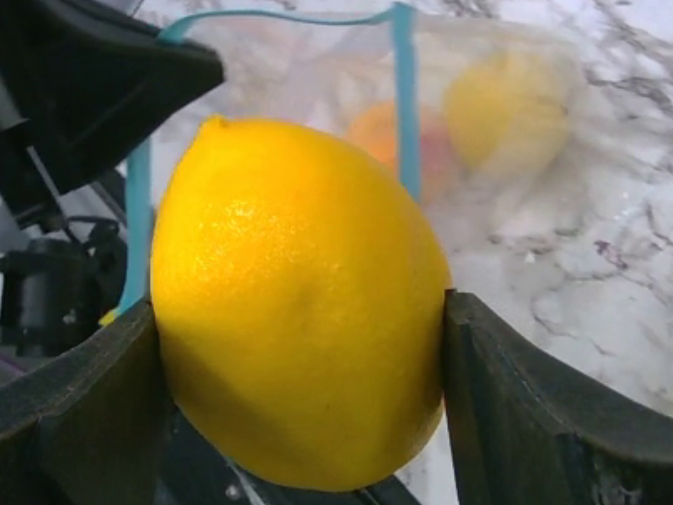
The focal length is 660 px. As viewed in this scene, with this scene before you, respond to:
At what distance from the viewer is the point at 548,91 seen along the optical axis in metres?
0.412

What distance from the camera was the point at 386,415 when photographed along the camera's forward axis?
12.5cm

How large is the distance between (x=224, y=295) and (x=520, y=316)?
13.70 inches

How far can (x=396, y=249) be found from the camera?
0.123 meters

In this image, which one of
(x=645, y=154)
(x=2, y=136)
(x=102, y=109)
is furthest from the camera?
(x=645, y=154)

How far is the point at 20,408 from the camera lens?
84mm

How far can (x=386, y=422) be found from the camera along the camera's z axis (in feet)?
0.411

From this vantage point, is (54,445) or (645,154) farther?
(645,154)

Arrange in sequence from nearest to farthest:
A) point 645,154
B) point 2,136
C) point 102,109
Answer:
point 2,136 < point 102,109 < point 645,154

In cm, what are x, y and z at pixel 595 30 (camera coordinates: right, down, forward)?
(17.5, -15.0, 43.2)

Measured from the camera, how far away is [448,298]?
5.35 inches

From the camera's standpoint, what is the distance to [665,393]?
0.384 m

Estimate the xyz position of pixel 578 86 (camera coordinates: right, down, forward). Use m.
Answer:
(0.163, -0.112, 0.433)

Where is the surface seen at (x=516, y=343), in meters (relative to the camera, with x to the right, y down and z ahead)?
(0.029, 0.015, 0.106)

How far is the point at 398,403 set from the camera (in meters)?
0.125

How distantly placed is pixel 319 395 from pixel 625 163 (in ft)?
1.171

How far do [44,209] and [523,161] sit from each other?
0.301 meters

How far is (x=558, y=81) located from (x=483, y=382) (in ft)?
1.213

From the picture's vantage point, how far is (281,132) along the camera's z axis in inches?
5.11

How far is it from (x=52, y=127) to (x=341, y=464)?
0.157m

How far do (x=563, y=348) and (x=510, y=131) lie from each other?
0.142 metres

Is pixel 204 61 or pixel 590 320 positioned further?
pixel 590 320

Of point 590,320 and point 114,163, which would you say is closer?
point 114,163
